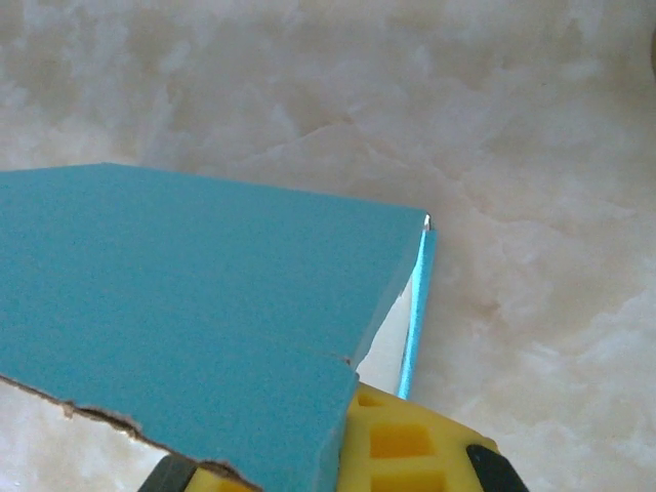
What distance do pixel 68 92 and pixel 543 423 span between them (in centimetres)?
36.4

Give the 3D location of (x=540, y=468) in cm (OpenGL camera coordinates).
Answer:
(10.7, -11.0, -20.0)

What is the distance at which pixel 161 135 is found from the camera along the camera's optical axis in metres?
0.26

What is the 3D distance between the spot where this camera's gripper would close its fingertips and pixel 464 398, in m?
0.14

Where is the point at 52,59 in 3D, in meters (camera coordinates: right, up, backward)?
(-0.199, 0.137, -0.288)

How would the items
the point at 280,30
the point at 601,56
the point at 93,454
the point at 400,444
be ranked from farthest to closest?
the point at 93,454 > the point at 280,30 > the point at 601,56 > the point at 400,444

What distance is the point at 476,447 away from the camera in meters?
0.06

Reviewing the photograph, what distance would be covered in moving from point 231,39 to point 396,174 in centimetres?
13.7

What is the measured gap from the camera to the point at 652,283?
0.19m

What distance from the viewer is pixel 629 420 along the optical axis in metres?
0.19

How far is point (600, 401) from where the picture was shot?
7.67 inches

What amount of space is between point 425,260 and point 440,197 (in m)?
0.04

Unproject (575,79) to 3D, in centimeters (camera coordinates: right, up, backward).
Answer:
(12.6, 8.7, -20.3)

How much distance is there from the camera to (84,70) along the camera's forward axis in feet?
0.92

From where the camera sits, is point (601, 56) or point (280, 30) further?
point (280, 30)

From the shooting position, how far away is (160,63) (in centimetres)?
26.5

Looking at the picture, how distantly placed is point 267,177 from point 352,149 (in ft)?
0.18

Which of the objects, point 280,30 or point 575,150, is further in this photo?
point 280,30

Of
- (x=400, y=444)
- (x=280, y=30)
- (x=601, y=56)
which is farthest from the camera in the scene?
(x=280, y=30)

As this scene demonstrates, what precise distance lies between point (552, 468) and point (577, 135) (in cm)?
16.7

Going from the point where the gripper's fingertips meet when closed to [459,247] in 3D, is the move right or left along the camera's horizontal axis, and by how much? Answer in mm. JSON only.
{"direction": "right", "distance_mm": 69}

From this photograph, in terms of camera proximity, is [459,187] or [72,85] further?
[72,85]

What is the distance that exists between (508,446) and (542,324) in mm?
65

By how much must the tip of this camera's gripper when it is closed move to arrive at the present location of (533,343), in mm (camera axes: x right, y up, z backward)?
(104, -12, -110)

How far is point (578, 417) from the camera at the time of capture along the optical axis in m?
0.20

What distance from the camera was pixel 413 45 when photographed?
0.22 meters

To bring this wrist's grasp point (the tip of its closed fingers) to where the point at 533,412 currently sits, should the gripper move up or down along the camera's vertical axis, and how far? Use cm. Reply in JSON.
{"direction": "down", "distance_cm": 4.7}
